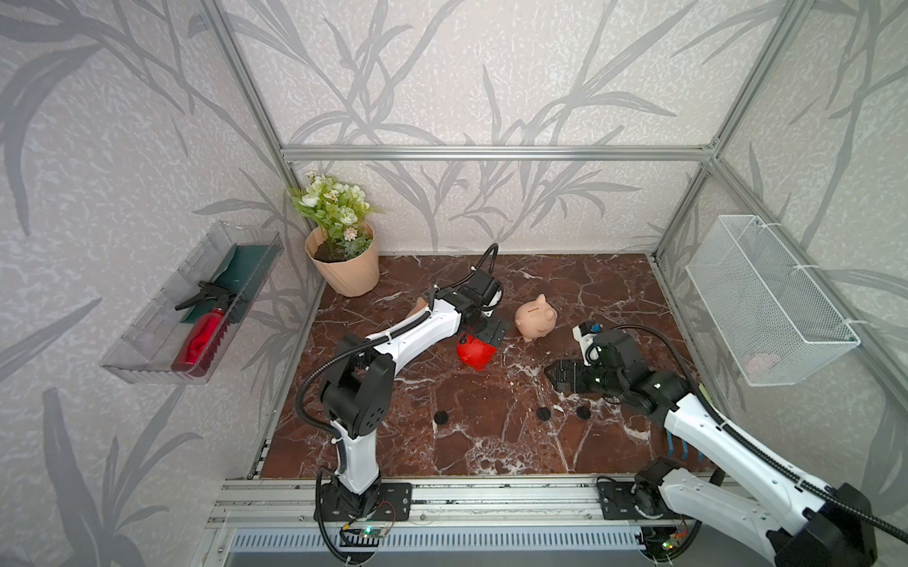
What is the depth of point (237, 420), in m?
0.820
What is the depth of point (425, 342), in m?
0.582
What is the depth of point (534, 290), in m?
1.131
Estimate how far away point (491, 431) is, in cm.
85.1
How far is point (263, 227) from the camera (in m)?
0.923
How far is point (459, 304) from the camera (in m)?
0.648
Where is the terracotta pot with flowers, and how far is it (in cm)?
(344, 246), 101.1 cm
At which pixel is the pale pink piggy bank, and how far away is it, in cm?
(534, 319), 95.8 cm
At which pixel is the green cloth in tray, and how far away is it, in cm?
(243, 271), 75.8 cm
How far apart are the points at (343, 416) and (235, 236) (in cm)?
55.9
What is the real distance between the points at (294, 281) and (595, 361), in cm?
90.2
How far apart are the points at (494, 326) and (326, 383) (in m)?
0.404
